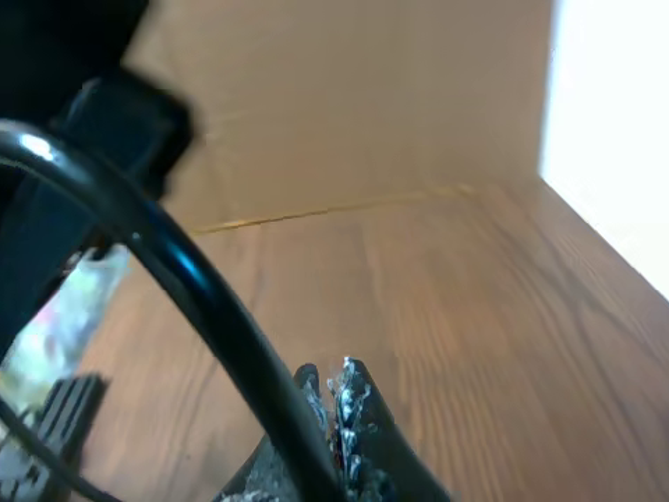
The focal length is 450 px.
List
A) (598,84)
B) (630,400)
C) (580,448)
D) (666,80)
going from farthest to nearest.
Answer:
(598,84), (666,80), (630,400), (580,448)

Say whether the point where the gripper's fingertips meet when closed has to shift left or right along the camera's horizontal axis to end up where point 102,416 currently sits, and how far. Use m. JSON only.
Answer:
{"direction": "left", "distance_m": 0.297}

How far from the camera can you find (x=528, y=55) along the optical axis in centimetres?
75.6

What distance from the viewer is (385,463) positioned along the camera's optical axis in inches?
2.38

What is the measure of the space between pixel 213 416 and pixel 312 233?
0.393m

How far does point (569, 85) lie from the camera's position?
2.384ft

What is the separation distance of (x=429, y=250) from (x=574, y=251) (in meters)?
0.212

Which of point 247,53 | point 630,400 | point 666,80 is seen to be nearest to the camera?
point 630,400

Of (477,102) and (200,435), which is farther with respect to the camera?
(477,102)

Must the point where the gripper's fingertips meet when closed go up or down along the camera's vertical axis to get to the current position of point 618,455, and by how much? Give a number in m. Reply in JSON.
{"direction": "down", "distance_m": 0.158}

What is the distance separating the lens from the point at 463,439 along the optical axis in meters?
0.468

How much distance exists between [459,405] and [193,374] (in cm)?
34.6

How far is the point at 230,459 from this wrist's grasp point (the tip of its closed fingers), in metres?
0.458

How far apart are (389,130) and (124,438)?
62.7cm

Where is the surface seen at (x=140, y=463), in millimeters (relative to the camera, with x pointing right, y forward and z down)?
(-222, 509, 243)

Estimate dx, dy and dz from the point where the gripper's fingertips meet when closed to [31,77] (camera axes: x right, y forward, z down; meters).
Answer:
(-0.071, 0.012, -0.077)

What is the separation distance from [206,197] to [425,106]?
0.435 meters

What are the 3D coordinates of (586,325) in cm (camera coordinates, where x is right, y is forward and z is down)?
(30.9, 56.2, 9.2)

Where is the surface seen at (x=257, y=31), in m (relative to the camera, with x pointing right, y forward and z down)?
(-0.122, 0.707, -0.347)

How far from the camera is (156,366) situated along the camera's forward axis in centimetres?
63.2

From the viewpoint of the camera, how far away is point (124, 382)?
2.018 ft

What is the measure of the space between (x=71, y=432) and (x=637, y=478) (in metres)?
0.606

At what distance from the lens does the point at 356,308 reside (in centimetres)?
65.8

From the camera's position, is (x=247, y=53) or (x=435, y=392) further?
(x=247, y=53)

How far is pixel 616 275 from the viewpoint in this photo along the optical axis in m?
0.622

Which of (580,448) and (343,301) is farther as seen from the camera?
(343,301)

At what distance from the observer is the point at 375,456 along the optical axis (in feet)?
0.205
